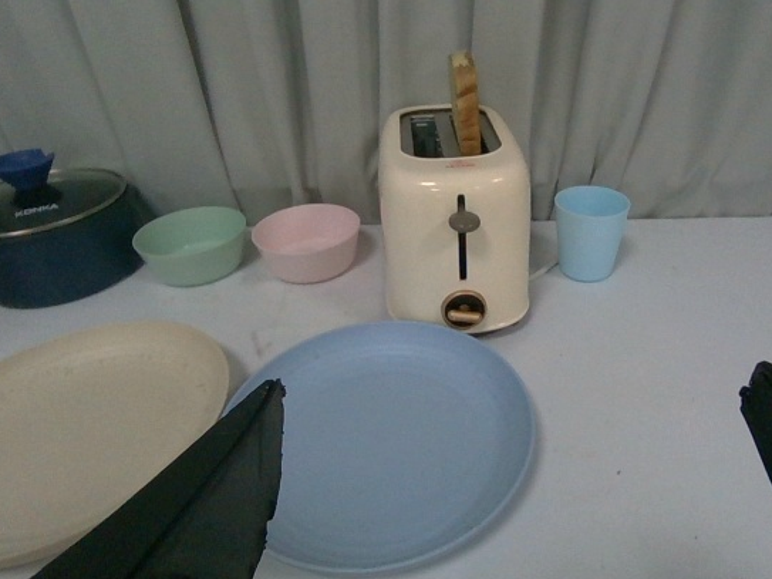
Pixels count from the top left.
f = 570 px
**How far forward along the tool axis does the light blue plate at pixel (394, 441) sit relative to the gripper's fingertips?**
22.3 cm more.

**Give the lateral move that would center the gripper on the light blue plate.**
My estimate is 4.7 cm to the left.

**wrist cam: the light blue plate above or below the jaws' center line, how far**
Moving 26.5 cm down aligns it.

